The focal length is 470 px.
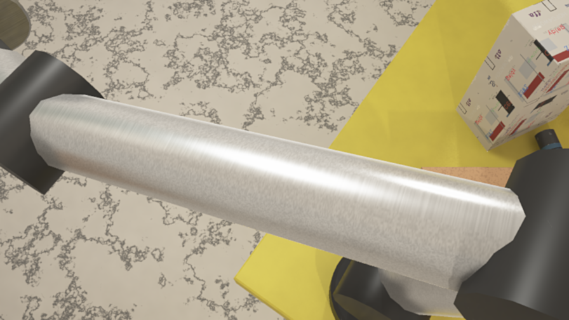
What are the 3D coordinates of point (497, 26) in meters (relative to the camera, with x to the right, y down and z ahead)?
(0.279, -0.175, 0.615)

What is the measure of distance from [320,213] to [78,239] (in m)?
1.17

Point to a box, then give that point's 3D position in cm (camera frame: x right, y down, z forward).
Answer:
(521, 76), at (22.1, -7.8, 43.6)

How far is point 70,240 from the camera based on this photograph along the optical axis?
1.25 m

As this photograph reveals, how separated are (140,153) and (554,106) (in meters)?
0.44

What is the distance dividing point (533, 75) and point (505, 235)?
0.897ft

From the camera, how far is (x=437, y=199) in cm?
22.1

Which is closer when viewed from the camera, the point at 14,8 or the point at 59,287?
the point at 14,8

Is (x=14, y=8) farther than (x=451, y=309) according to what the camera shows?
Yes

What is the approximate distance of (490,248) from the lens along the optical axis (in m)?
0.21

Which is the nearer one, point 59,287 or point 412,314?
point 412,314

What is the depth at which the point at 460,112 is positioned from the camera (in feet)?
1.82

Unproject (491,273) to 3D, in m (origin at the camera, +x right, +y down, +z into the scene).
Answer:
(0.088, 0.049, 0.201)

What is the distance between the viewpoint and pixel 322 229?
0.24 meters

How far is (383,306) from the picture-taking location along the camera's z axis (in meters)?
0.34

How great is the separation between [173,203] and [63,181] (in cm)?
117.2

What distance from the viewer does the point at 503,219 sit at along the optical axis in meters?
0.21

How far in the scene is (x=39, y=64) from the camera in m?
0.33
